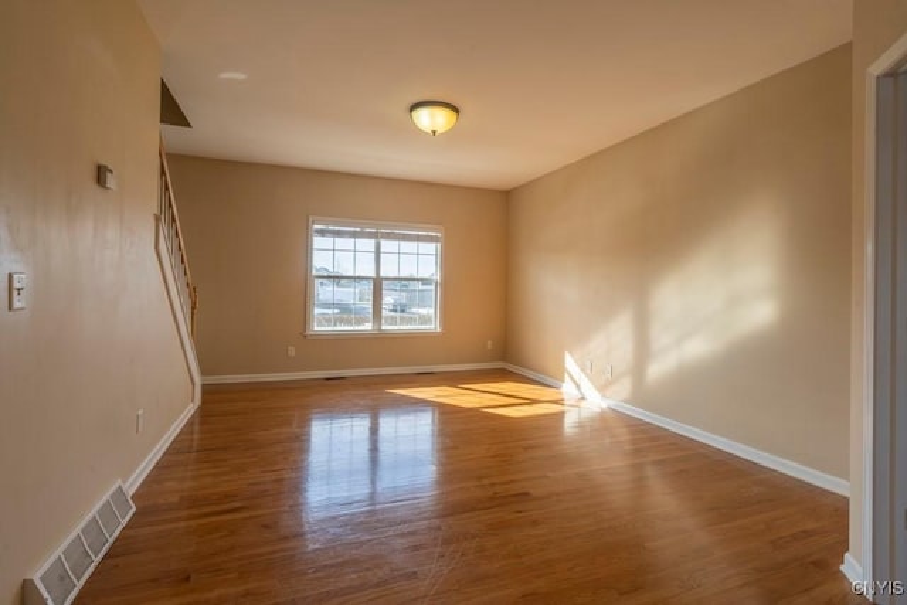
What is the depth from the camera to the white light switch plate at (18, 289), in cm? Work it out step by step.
Edges: (17, 272), (17, 310)
True size parallel to the image plane ≈ 12.7 cm
Size in the image = 310 - 272 = 38 px
Focal length ≈ 440 px
Distance from the camera = focal length · true size / size in the image = 440 · 12.7 / 38 = 147.1 cm
